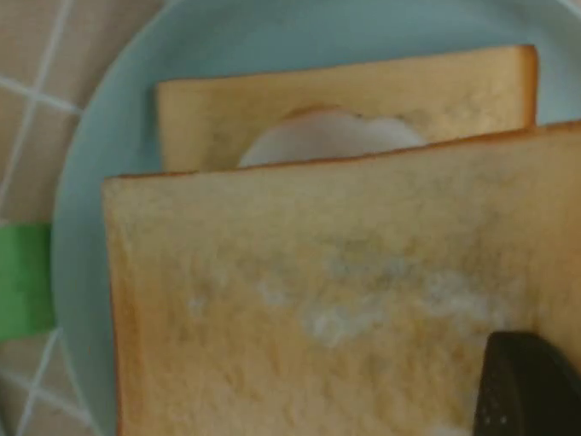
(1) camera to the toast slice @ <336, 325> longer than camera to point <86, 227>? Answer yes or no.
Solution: no
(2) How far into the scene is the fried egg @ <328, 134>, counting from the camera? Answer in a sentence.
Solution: I'd estimate 8.0 inches.
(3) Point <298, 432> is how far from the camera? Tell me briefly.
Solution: Roughly 5.3 inches.
